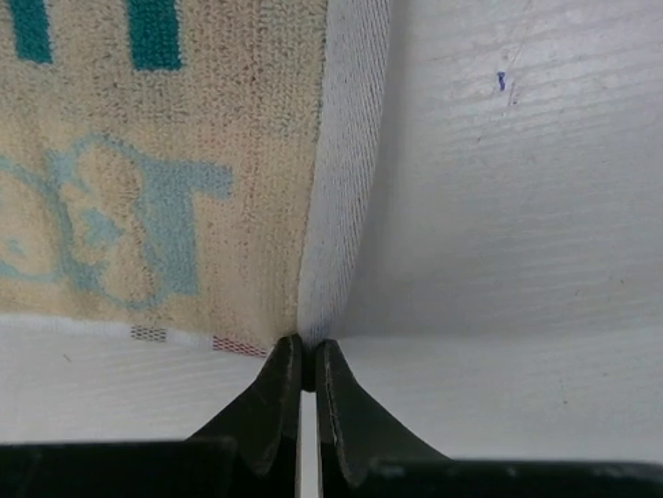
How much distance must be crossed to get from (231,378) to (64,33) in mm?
109

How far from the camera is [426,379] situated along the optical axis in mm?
170

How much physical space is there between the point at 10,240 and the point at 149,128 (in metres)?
0.056

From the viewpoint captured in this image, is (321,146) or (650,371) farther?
(650,371)

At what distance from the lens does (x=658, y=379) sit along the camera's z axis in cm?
16.4

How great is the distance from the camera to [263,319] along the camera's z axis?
0.155 m

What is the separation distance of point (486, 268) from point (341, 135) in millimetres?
55

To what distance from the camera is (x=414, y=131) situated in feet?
0.435

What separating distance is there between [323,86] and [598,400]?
12.9cm

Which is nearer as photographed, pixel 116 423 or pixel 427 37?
pixel 427 37

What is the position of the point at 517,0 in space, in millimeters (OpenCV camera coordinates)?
(39, -52, 118)

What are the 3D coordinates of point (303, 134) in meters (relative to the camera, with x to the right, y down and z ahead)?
(-0.007, -0.027, 0.129)

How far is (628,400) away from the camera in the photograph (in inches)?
6.63

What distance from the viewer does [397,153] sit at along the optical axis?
135 millimetres

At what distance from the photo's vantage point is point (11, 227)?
0.145 m

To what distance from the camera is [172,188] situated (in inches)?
5.40

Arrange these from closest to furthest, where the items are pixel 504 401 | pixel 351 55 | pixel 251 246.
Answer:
pixel 351 55 → pixel 251 246 → pixel 504 401

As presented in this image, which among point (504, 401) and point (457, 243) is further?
point (504, 401)

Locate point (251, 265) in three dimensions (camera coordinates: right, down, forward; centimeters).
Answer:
(-2.2, 0.5, 14.6)

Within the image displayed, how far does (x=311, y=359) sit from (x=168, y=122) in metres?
0.066

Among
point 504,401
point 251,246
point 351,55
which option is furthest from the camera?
point 504,401

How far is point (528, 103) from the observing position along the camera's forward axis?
0.127 meters

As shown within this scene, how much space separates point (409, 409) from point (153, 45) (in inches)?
5.18
